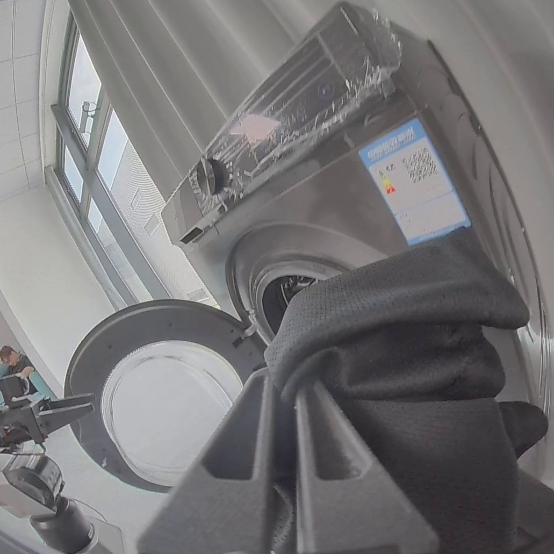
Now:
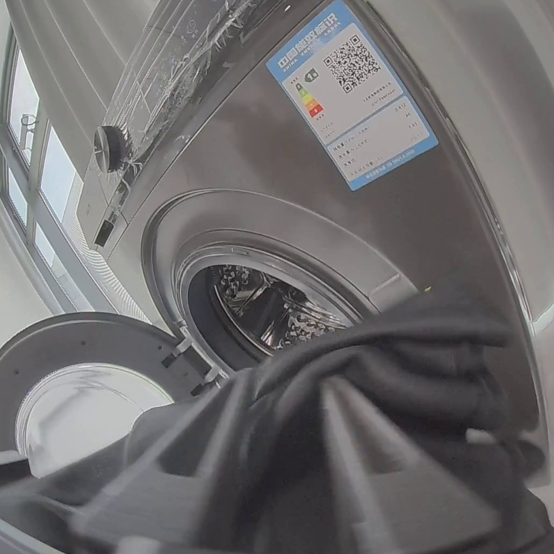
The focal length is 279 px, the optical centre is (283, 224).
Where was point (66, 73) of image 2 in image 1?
[134, 71]
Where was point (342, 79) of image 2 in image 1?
[412, 174]
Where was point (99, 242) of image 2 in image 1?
[184, 240]
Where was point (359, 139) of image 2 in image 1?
[418, 214]
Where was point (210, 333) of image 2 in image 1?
[275, 323]
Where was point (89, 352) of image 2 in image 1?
[174, 332]
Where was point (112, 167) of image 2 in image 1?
[214, 192]
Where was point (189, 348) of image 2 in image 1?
[254, 333]
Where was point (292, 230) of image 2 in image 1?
[361, 261]
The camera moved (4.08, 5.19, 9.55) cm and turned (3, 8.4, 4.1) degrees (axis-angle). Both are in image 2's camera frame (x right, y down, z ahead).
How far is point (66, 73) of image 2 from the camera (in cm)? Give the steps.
In image 1: (134, 71)
Lens distortion: too large to triangulate
Depth ≈ 89.5 cm
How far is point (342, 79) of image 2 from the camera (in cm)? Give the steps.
In image 1: (412, 174)
Lens distortion: too large to triangulate
Depth ≈ 16.2 cm
